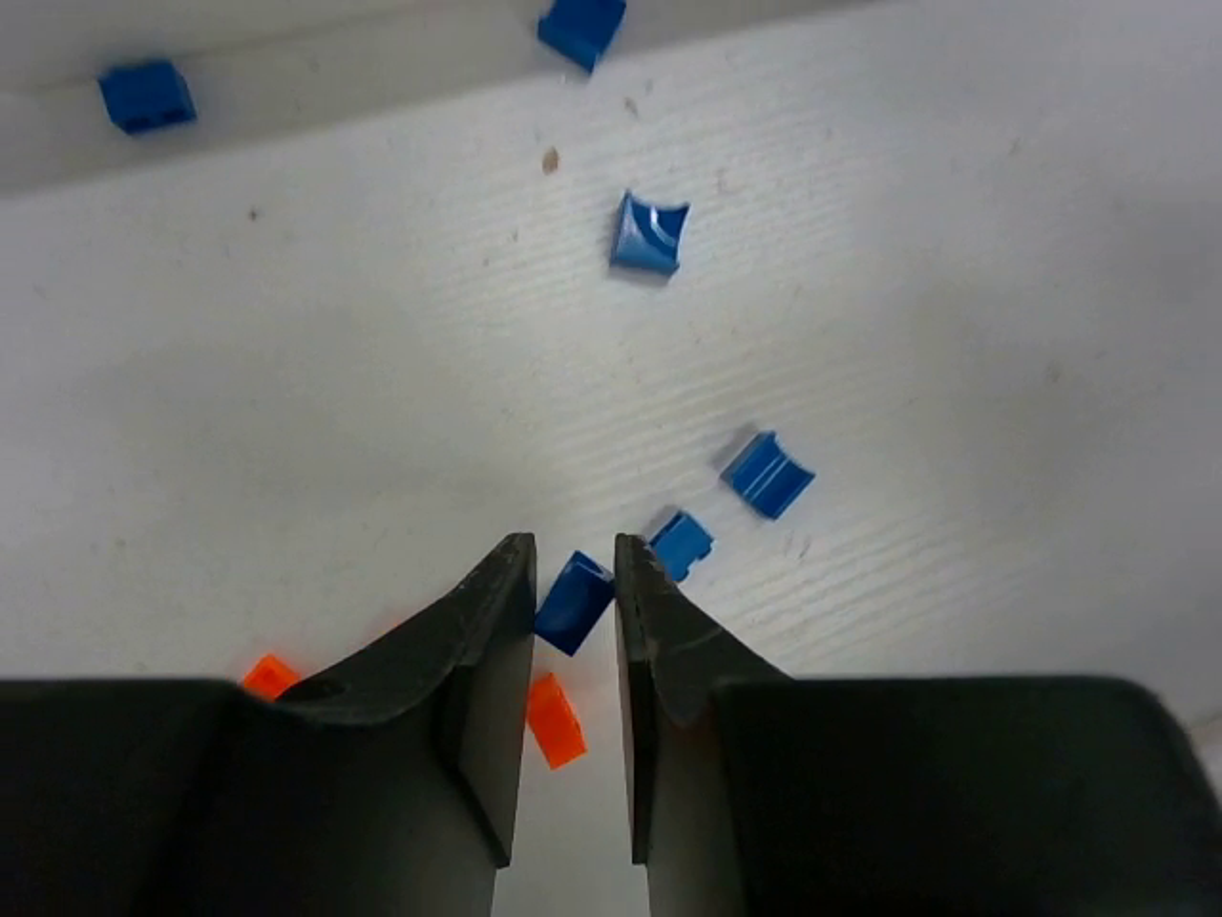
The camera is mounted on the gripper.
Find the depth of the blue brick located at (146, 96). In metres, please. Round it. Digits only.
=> 0.16
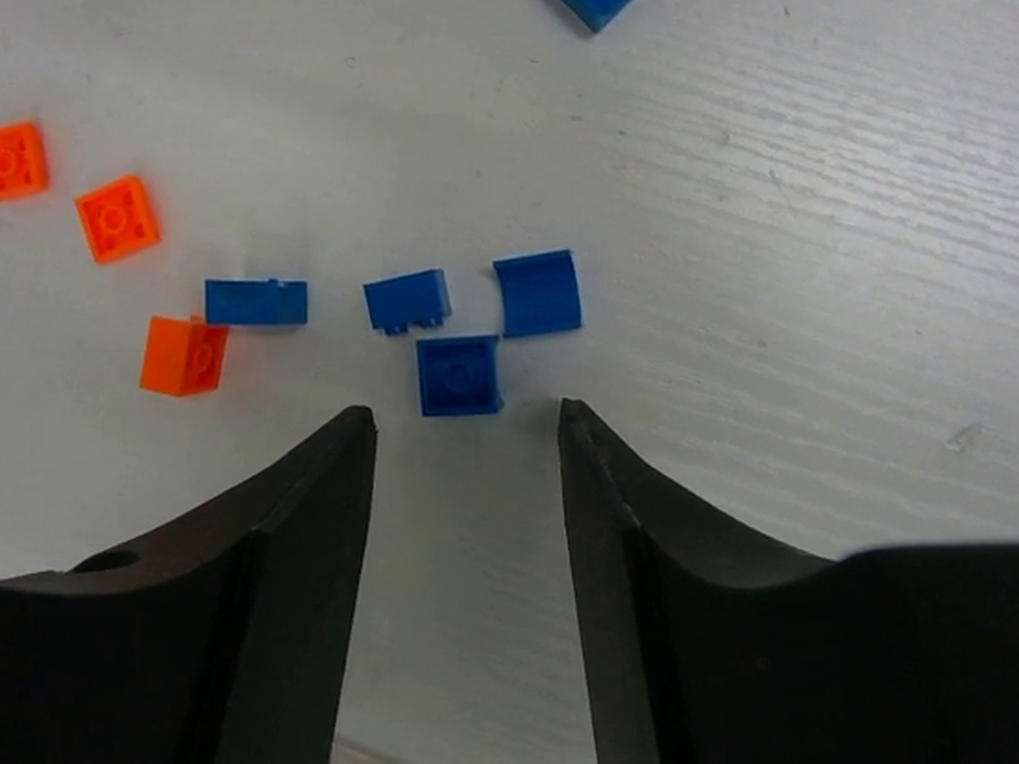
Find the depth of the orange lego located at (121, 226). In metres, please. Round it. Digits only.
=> 0.17
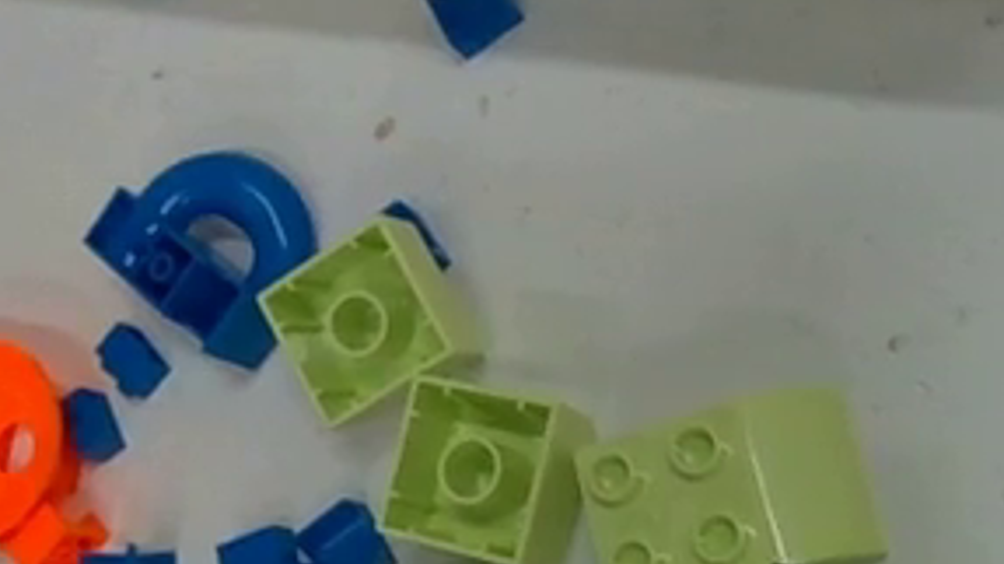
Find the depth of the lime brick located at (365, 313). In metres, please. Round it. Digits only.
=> 0.28
